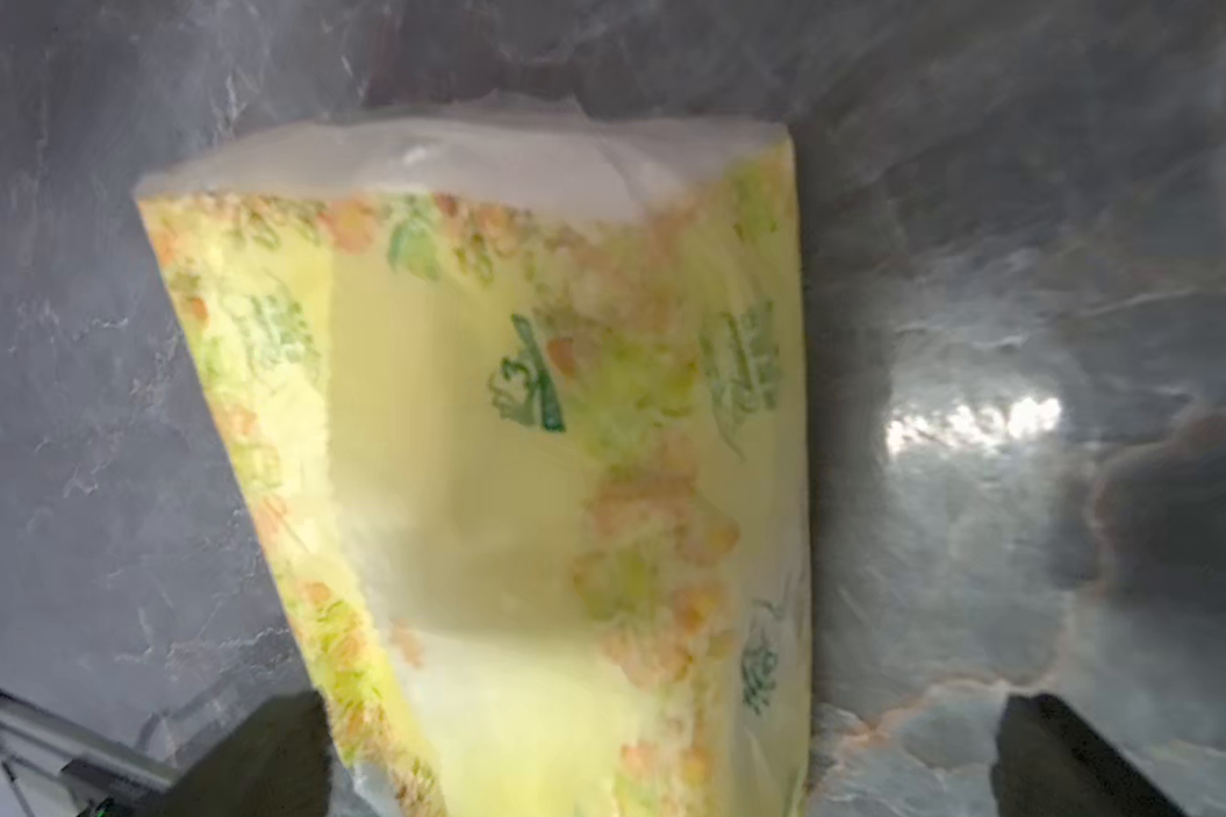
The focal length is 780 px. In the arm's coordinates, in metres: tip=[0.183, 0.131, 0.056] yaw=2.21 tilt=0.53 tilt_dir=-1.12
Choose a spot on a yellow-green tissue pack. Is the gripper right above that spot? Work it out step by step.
Yellow-green tissue pack: pixel (489, 308)
Spot straight below the gripper: (695, 751)
Offset right in the picture ≈ -0.025 m
Offset up in the picture ≈ 0.050 m
Picture right, in the arm's axes = (cos(yaw), sin(yaw)) = (cos(2.21), sin(2.21)) = (-0.597, 0.803)
Picture up, in the arm's axes = (-sin(yaw), cos(yaw)) = (-0.803, -0.597)
Move = offset right × picture right + offset up × picture up = -0.025 × (-0.597, 0.803) + 0.050 × (-0.803, -0.597) = (-0.025, -0.050) m
Target = tip + move = (0.183, 0.131) + (-0.025, -0.050) = (0.158, 0.081) m
Distance to move = √((-0.025)² + (-0.050)²) = 0.056 m
Lined up (within 0.02 m)? 0.056 ≥ 0.02, so no
